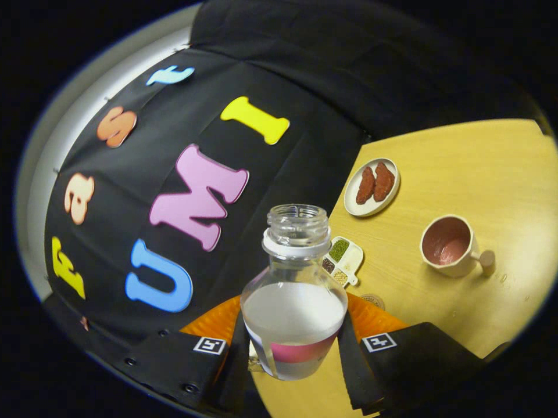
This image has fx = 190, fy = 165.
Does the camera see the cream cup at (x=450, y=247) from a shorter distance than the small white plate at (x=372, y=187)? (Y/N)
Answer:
Y
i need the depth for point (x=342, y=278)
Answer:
42.6 cm
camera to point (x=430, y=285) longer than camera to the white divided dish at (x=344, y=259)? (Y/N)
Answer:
N
